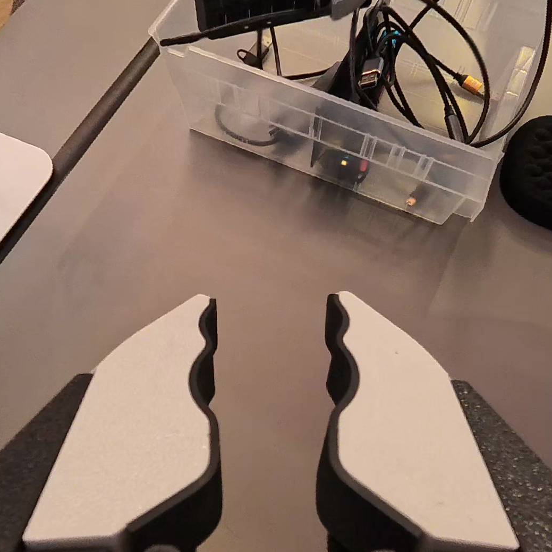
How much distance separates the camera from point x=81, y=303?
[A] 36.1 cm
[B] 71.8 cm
A
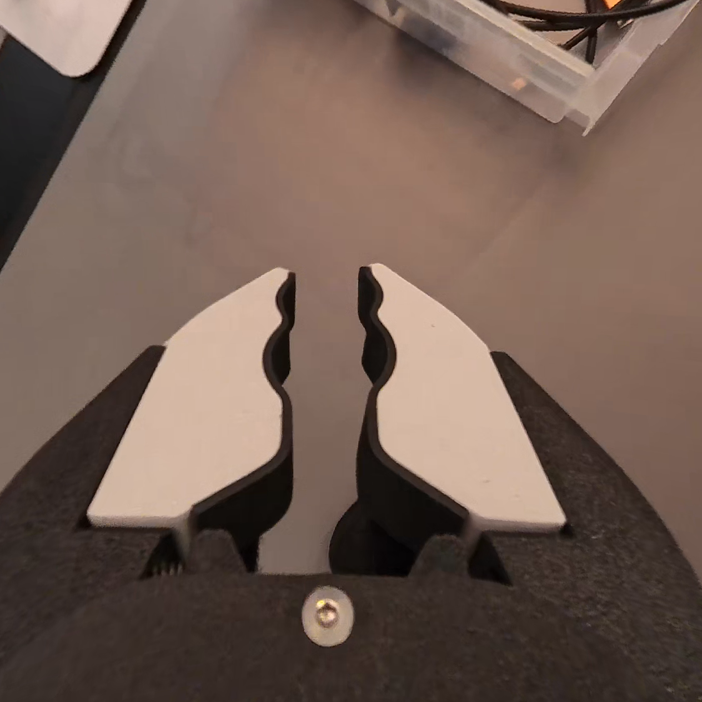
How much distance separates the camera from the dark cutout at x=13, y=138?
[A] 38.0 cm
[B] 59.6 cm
A
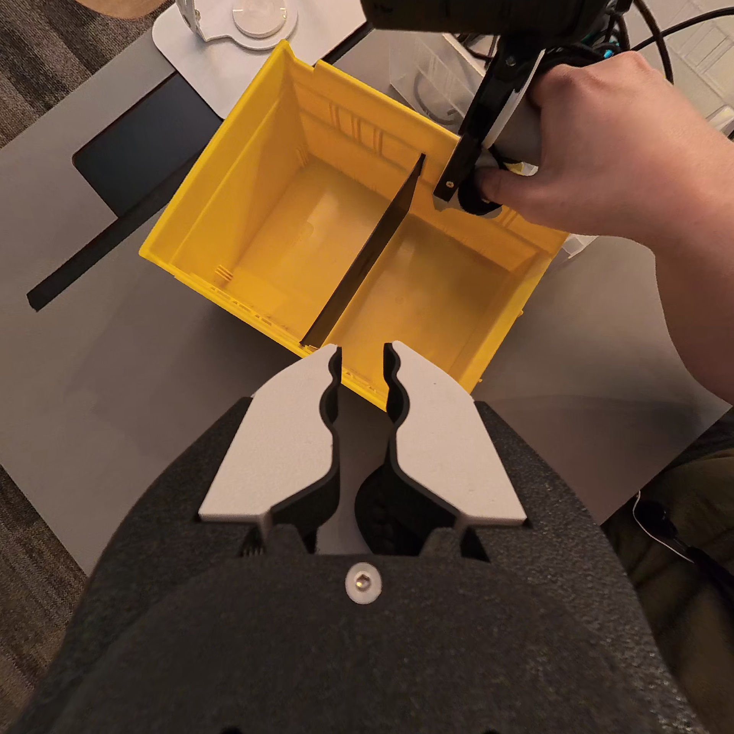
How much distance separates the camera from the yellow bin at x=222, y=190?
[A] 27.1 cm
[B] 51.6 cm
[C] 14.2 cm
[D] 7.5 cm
A
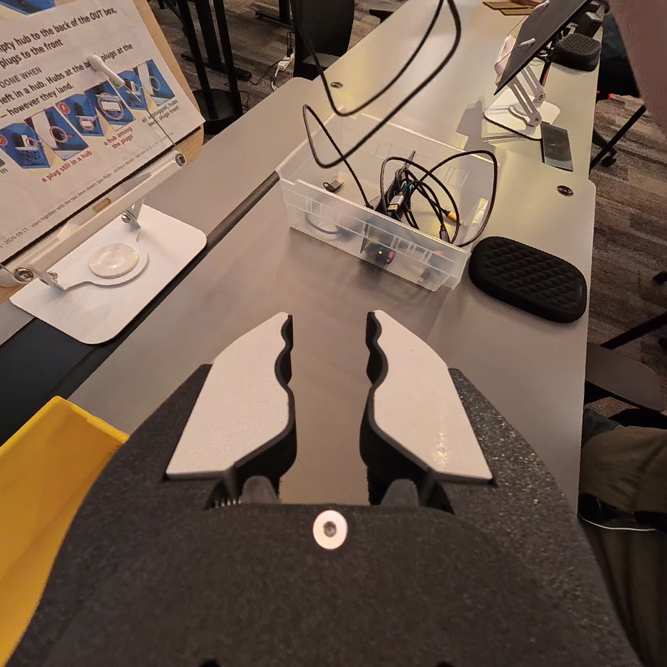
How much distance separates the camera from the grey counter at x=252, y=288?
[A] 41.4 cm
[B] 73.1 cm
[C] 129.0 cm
A
